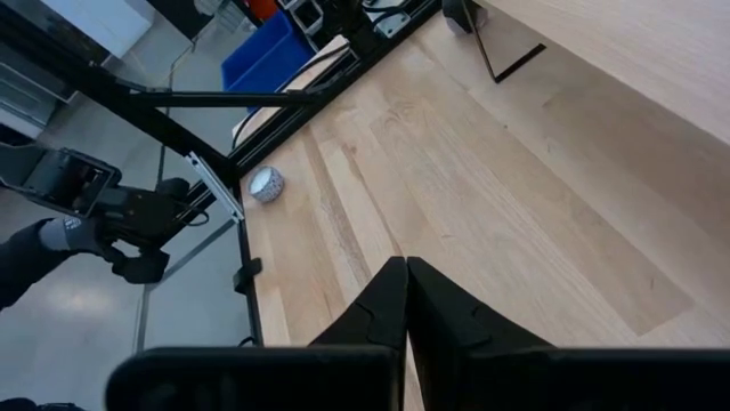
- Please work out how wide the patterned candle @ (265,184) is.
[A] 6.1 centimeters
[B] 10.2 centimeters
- [A] 6.1 centimeters
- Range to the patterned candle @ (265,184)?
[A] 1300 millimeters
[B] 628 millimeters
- [B] 628 millimeters
